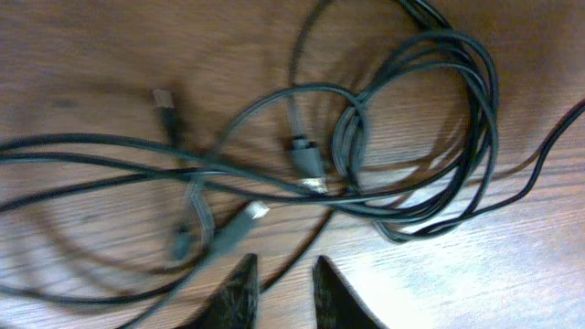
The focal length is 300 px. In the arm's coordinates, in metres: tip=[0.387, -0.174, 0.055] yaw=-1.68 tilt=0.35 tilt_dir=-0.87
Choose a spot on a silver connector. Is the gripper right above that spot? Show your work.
Silver connector: pixel (163, 96)
Spot straight below the gripper: (261, 205)
Gap right in the image ≈ -0.044 m
Gap up in the image ≈ 0.055 m
Image right, in the arm's axes = (cos(yaw), sin(yaw)) = (cos(-1.68), sin(-1.68)) = (-0.109, -0.994)
Image up, in the arm's axes = (-sin(yaw), cos(yaw)) = (0.994, -0.109)
Move = gap right × image right + gap up × image up = -0.044 × (-0.109, -0.994) + 0.055 × (0.994, -0.109) = (0.059, 0.038) m
Target = tip + move = (0.387, -0.174) + (0.059, 0.038) = (0.446, -0.136) m
Length of the move = √(0.059² + 0.038²) = 0.070 m
Lined up (within 0.02 m)? 0.070 ≥ 0.02, so no
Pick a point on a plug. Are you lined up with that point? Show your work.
Plug: pixel (305, 153)
Spot straight below the gripper: (261, 205)
Gap right in the image ≈ 0.022 m
Gap up in the image ≈ 0.028 m
Image right, in the arm's axes = (cos(yaw), sin(yaw)) = (cos(-1.68), sin(-1.68)) = (-0.109, -0.994)
Image up, in the arm's axes = (-sin(yaw), cos(yaw)) = (0.994, -0.109)
Move = gap right × image right + gap up × image up = 0.022 × (-0.109, -0.994) + 0.028 × (0.994, -0.109) = (0.025, -0.025) m
Target = tip + move = (0.387, -0.174) + (0.025, -0.025) = (0.412, -0.199) m
Length of the move = √(0.025² + (-0.025)²) = 0.035 m
Lined up (within 0.02 m)? 0.035 ≥ 0.02, so no
